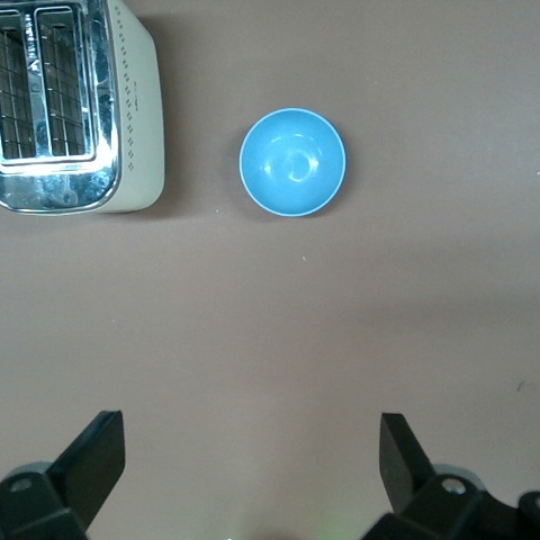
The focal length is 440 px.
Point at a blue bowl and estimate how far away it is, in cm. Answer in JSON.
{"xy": [291, 151], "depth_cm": 58.6}
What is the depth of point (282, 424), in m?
0.67
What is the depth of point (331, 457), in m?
0.67
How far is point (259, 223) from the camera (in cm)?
62.3
